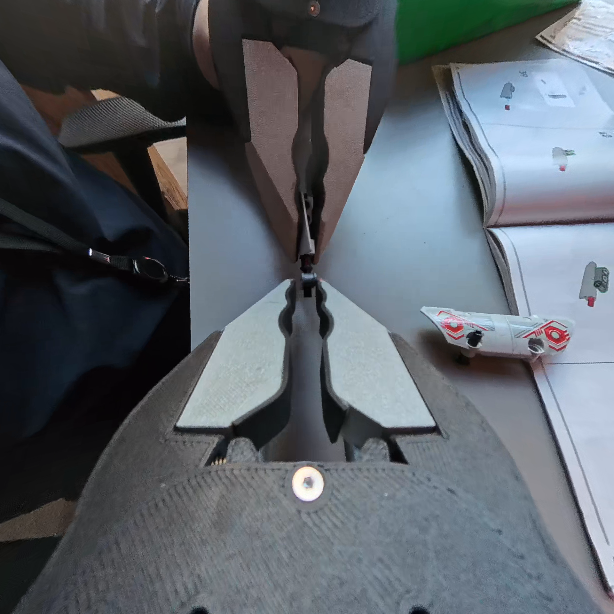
Pixel 185,296 is how far from the camera? -> Looks like 11.0 in.
How far is pixel 103,279 from me, looking through this camera? -> Around 8.5 in.
Guess how far pixel 168,219 is from the lens. -> The camera is 17.7 in from pixel 168,219.
What depth does the camera see pixel 282,39 at? -> Looks like 4.8 in.
Can you tell how far pixel 323,179 is from the camera? -> Approximately 5.4 in.
Estimate how far from the lens pixel 184,552 is. -> 1.6 in from the camera.
From this vantage point, how far off is pixel 176,435? -> About 2.4 in.
